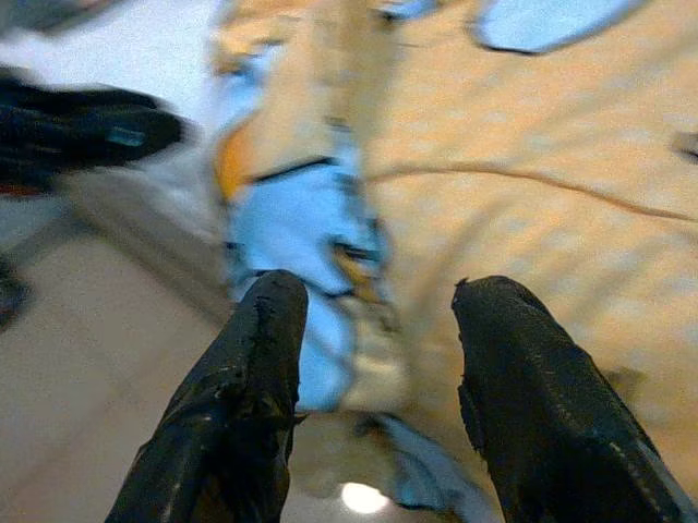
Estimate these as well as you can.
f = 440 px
From this vantage point, how far off is the surface at x=213, y=159?
around 39.9 centimeters
What depth would a depth sensor at the camera report for the surface at x=287, y=299?
around 9.3 centimeters
Say the depth of the surface at x=669, y=338.
around 20.4 centimeters
What distance is the surface at x=567, y=166 from the camera at?
around 25.5 centimeters
Give me the depth of the surface at x=208, y=109.
around 47.8 centimeters
How far back from the lens is the surface at x=625, y=187?
around 23.5 centimeters
